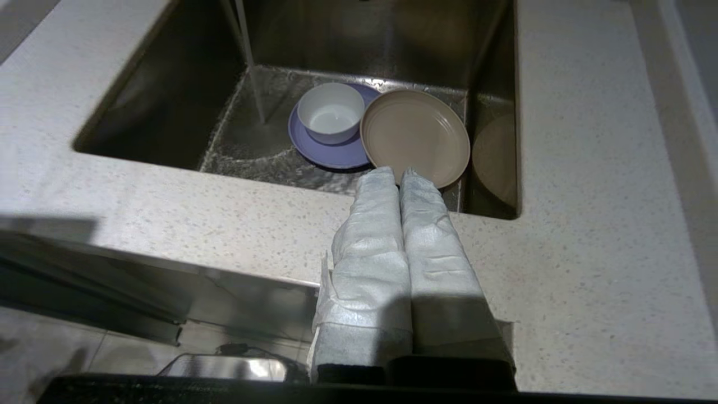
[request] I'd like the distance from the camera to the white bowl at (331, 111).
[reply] roughly 25.9in
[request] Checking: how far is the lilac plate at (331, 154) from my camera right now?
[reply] roughly 24.5in
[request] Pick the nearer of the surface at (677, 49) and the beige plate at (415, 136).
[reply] the surface at (677, 49)
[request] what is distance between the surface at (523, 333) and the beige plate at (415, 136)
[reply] roughly 15.2in
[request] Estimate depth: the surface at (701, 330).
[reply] roughly 11.9in
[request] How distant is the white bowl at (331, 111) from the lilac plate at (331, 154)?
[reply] roughly 3.5in
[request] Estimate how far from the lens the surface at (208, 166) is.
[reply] roughly 24.9in
